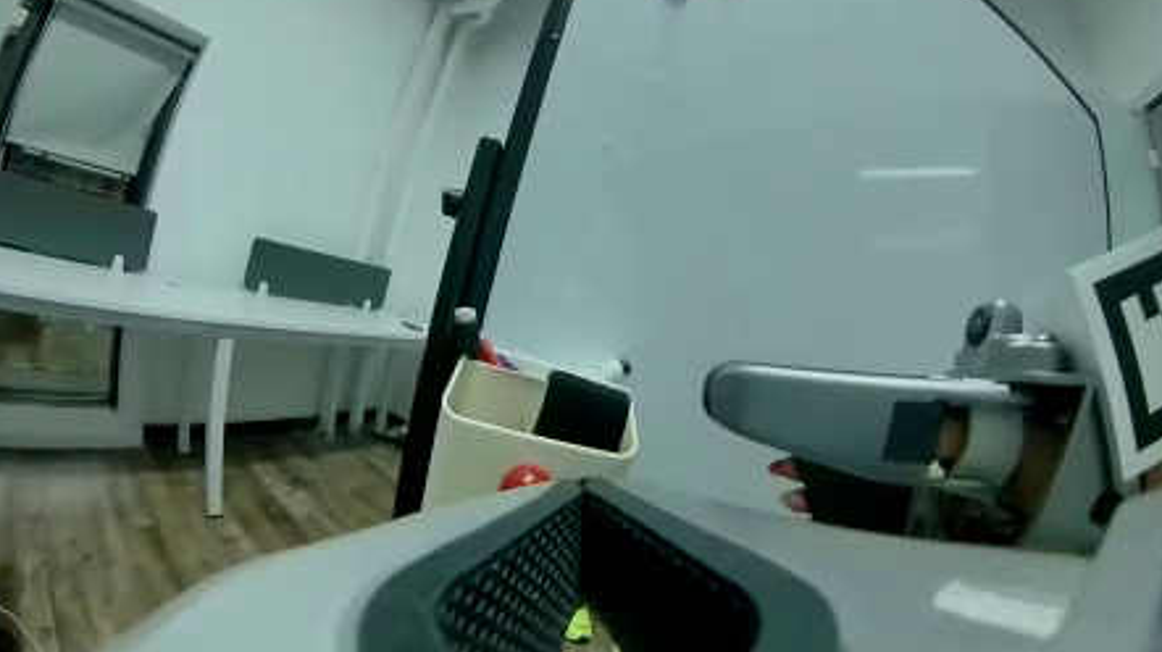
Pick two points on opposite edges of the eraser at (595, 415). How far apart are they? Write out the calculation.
Physical size ≈ 5.2 cm
Endpoints: (544, 401), (625, 424)
Size in the image = sqrt((625 - 544)^2 + (424 - 401)^2) = 84 px
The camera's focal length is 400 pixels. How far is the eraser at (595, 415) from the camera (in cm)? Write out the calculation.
Distance = focal length * physical size / size in the image = 400 * 5.2 / 84 = 24.8 cm
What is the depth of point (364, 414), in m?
2.263
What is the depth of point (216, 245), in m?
1.450
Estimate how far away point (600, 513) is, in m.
0.093
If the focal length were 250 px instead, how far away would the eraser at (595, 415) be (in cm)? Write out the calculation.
Distance = focal length * physical size / size in the image = 250 * 5.2 / 84 = 15.5 cm
